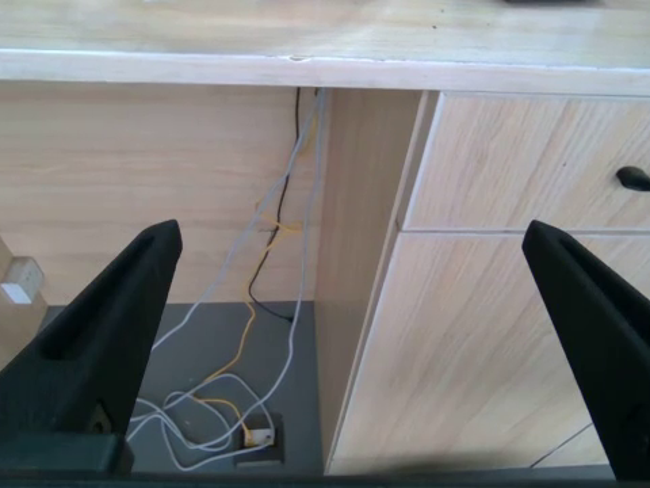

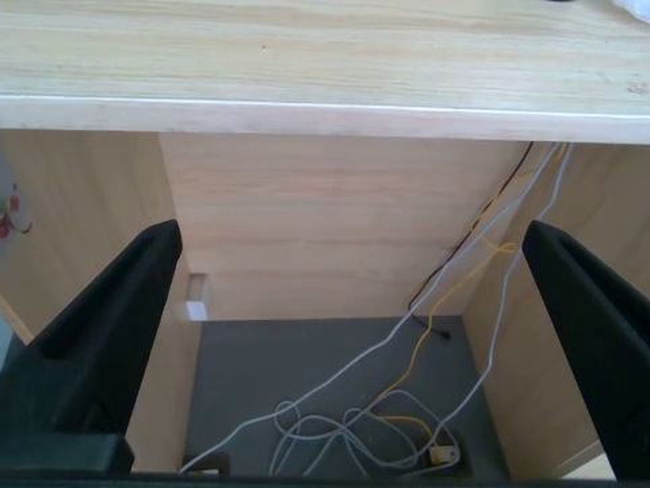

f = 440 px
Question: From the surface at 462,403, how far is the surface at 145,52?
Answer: Roughly 45.7 inches.

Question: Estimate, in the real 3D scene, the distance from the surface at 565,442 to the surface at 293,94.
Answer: Roughly 37.1 inches.

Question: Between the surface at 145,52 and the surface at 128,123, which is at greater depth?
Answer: The surface at 145,52.

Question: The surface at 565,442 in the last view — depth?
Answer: Roughly 34.1 inches.

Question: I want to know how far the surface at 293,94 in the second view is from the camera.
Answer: Roughly 8.0 inches.

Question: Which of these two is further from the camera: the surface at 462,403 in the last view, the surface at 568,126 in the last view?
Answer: The surface at 462,403 in the last view.

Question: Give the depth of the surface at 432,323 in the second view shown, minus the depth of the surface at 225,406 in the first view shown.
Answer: 7.0 inches.

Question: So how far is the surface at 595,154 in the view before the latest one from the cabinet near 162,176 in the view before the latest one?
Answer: Roughly 33.4 inches.

